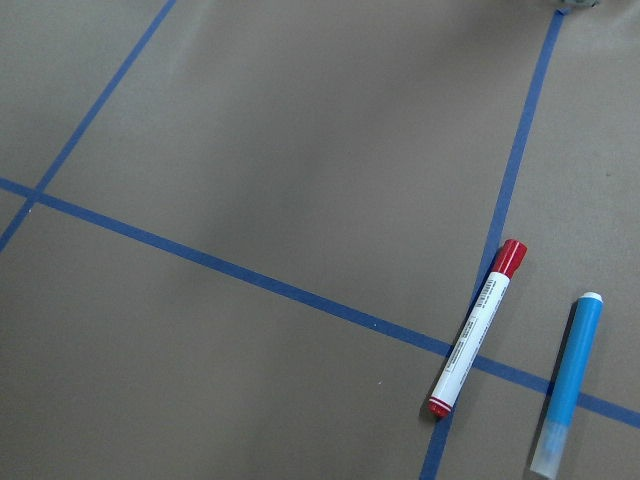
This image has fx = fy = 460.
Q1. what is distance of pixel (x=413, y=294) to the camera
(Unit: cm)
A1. 36.0

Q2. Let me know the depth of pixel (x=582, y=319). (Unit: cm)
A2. 33.0

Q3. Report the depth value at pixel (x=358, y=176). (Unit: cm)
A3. 40.6

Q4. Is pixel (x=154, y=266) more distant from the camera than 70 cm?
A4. no

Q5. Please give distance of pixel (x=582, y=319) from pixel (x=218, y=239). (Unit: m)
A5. 0.288

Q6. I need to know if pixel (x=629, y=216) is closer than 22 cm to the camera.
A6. no

